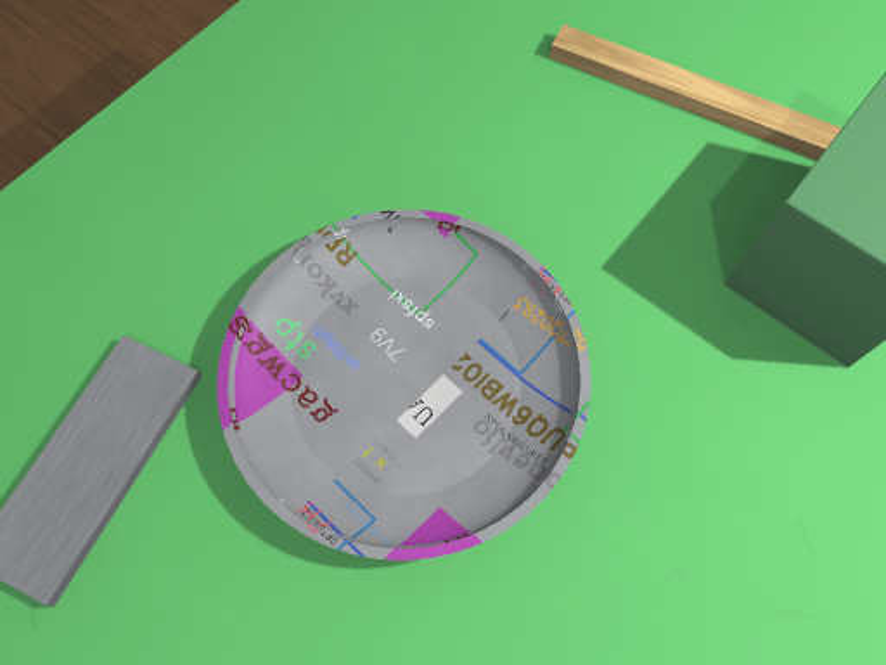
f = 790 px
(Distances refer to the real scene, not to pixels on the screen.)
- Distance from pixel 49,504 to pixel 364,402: 4.7 inches
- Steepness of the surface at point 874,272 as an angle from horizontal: 90°
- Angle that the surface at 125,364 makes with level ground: 0°
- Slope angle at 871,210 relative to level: 0°
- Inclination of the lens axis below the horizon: 66°
